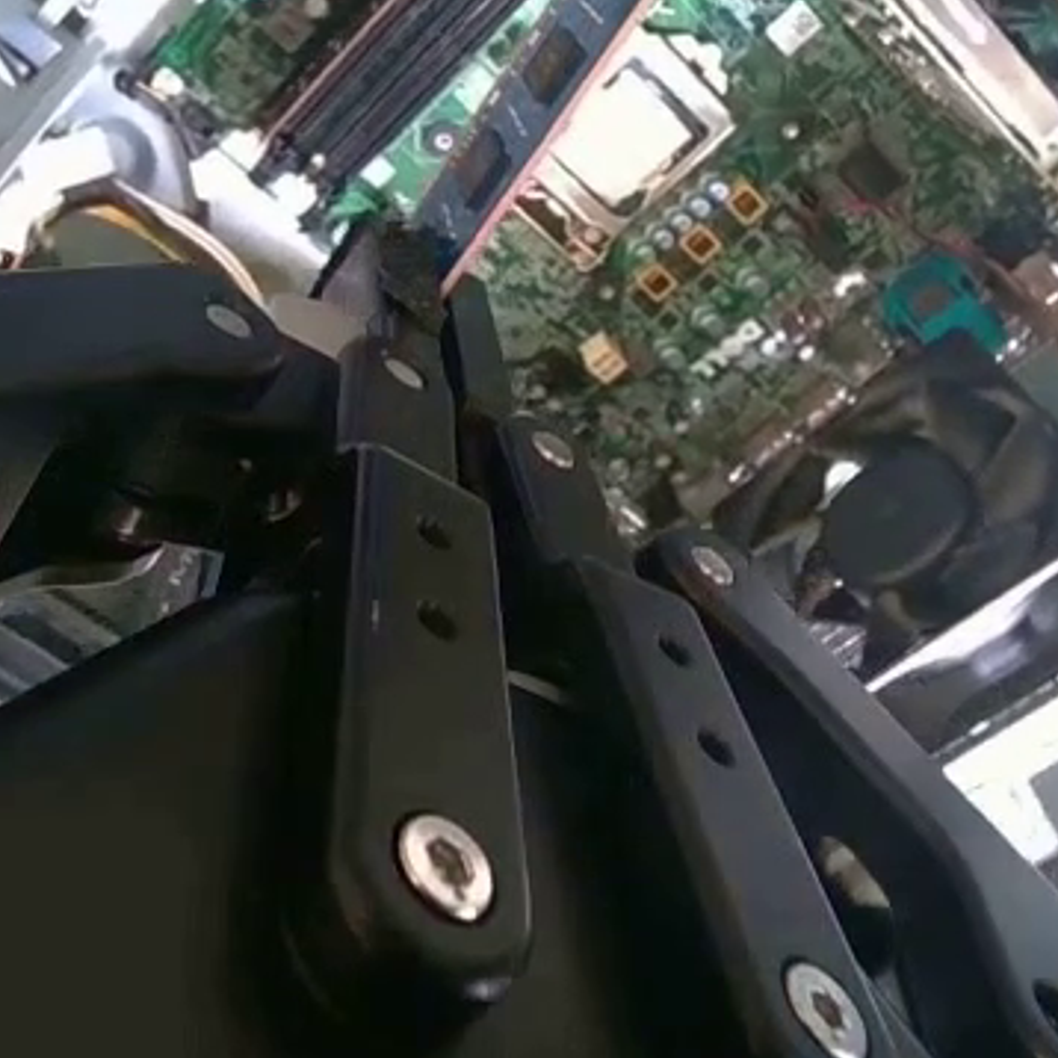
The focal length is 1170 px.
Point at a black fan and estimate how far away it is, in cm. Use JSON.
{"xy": [923, 503], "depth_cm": 30.5}
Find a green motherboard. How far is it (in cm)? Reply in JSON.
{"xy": [787, 267], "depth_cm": 38.0}
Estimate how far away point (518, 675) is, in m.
0.095
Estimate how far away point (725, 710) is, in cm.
8.7
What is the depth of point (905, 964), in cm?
8.4
